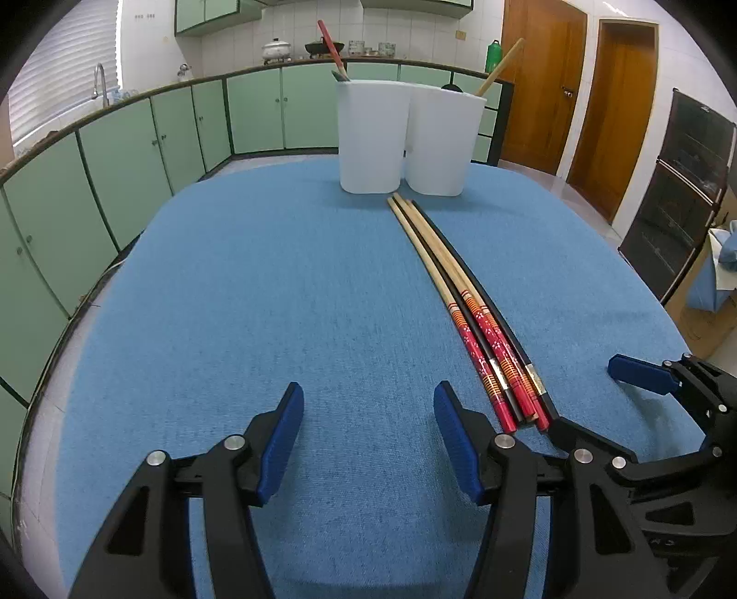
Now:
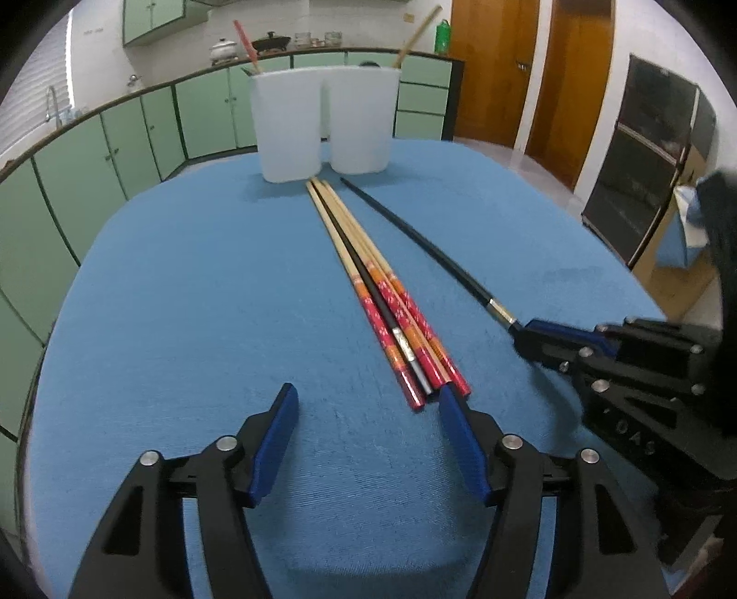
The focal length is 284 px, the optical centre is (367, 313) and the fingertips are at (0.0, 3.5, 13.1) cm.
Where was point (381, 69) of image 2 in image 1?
[466, 95]
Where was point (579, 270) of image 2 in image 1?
[630, 314]
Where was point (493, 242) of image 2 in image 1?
[563, 281]
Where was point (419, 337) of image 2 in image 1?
[515, 369]
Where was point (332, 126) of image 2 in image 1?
[415, 143]
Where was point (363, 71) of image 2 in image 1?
[452, 94]
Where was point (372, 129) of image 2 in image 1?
[454, 153]
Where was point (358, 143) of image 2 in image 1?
[438, 165]
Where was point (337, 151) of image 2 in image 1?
[416, 169]
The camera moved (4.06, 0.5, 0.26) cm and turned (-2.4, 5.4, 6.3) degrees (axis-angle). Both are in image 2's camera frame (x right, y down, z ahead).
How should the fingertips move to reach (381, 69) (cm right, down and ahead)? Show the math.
Match in image 1: (466, 95)
Lens distortion: too large to triangulate
Estimated depth ≈ 18.6 cm
Right of the camera ≈ 1.2 cm
Down from the camera ≈ -22.1 cm
Offset = (right, down, depth) - fingertips = (1.2, -22.1, 18.6) - (0.0, 3.5, 13.1) = (1.2, -25.6, 5.5) cm
Between the fingers? no
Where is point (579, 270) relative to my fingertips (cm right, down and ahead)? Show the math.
Match in image 1: (630, 314)
Lens distortion: too large to triangulate
Estimated depth ≈ 19.9 cm
Right of the camera ≈ 18.9 cm
Down from the camera ≈ -3.8 cm
Offset = (right, down, depth) - fingertips = (18.9, -3.8, 19.9) - (0.0, 3.5, 13.1) = (18.9, -7.3, 6.8) cm
Between the fingers? no
